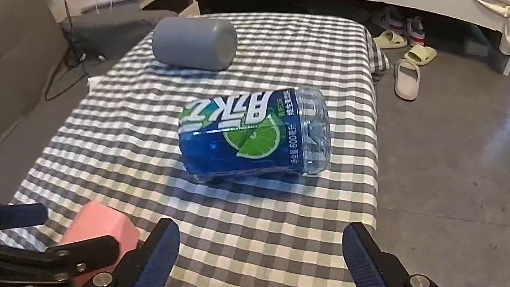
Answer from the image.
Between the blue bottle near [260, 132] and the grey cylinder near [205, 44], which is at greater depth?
grey cylinder
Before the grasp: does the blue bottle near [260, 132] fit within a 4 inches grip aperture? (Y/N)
Y
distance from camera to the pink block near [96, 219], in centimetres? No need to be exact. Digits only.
17
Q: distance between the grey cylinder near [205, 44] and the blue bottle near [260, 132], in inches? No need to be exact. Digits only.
7
